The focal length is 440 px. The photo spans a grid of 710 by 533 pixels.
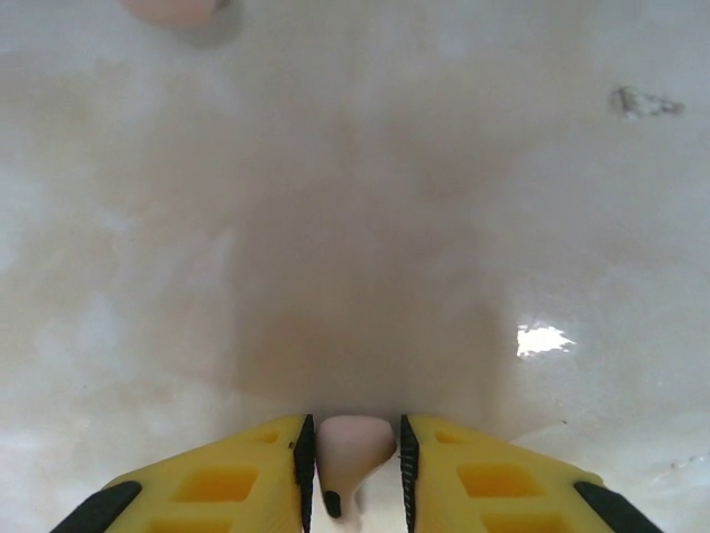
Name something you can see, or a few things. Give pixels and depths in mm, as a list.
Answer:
- table (365, 223): 81 mm

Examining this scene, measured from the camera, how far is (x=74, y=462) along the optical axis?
0.10 meters

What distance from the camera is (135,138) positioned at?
0.08 metres

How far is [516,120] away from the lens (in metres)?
0.07

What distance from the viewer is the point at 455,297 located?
0.08 m

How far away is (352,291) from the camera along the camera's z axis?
0.278 feet

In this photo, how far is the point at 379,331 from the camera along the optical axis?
86 millimetres

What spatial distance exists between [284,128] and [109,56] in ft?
0.11

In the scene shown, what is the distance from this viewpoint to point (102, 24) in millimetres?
75

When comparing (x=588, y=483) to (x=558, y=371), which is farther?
(x=558, y=371)

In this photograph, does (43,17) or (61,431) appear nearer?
(43,17)

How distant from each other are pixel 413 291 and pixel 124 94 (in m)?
0.06

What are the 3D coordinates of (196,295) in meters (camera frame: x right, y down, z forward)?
(-0.032, 0.005, 0.088)

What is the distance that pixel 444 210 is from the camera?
0.08 meters

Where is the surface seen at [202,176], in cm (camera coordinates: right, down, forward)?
(-2.8, -1.8, 8.1)

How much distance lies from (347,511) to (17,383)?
0.08 meters
